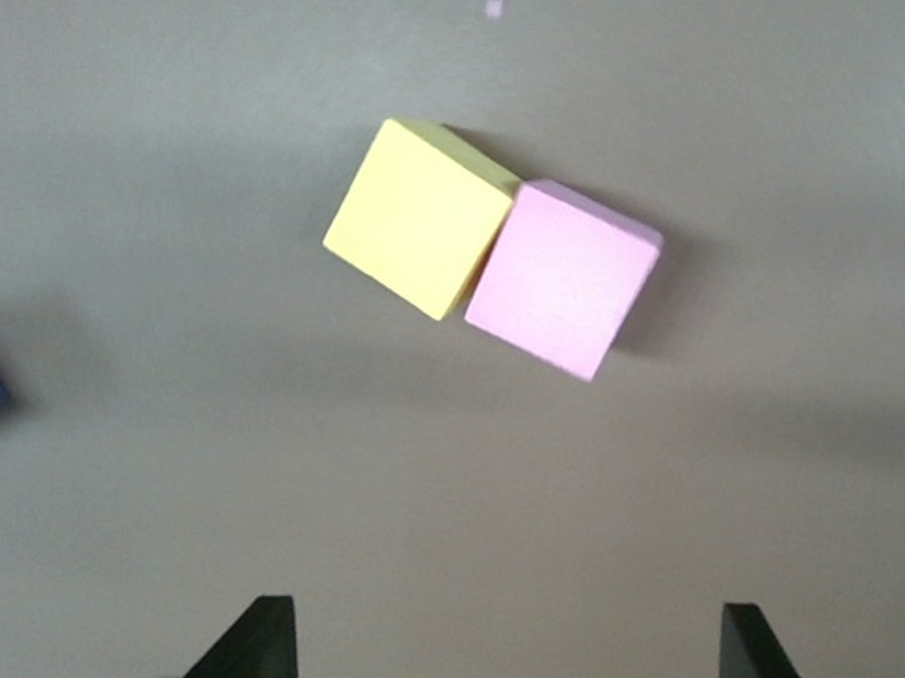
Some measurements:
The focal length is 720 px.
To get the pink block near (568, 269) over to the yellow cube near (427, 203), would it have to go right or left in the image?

left

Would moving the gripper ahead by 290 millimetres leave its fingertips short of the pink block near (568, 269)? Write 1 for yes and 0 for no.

0

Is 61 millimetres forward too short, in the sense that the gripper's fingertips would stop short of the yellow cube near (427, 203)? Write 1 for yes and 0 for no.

1

